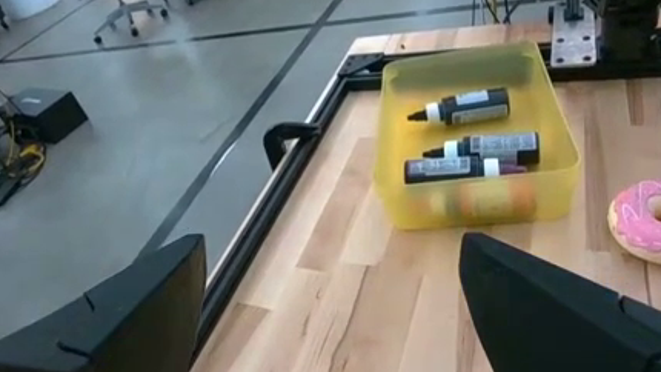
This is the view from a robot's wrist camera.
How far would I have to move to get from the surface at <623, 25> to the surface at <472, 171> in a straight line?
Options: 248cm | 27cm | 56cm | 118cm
27cm
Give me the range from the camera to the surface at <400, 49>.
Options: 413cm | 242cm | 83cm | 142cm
83cm
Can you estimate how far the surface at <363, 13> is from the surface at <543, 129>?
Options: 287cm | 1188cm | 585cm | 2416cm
287cm
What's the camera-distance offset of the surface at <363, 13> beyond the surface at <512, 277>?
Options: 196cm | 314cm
314cm
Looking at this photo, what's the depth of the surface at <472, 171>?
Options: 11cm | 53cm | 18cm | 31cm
53cm
